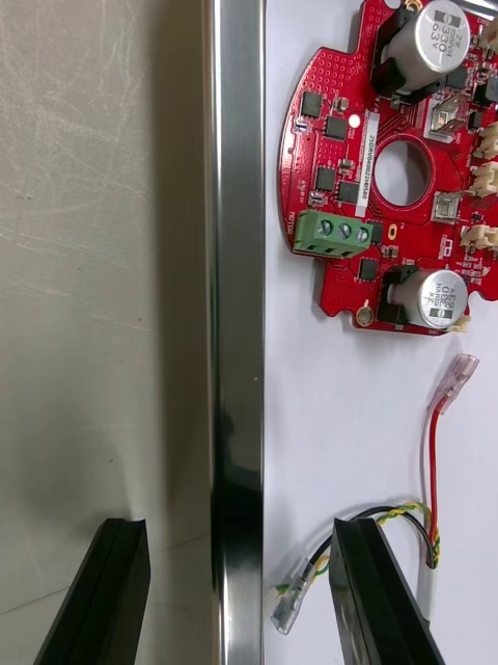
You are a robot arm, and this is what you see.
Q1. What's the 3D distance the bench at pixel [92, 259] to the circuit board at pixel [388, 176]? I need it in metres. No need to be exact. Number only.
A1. 0.09

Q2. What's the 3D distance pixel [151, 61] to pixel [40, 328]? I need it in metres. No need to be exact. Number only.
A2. 0.07

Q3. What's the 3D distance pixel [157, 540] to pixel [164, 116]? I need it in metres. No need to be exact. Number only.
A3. 0.11

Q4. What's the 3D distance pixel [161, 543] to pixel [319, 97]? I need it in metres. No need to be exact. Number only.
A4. 0.13

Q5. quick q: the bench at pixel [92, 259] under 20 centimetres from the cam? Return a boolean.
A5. True

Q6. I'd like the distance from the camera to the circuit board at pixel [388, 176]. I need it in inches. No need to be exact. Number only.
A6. 5

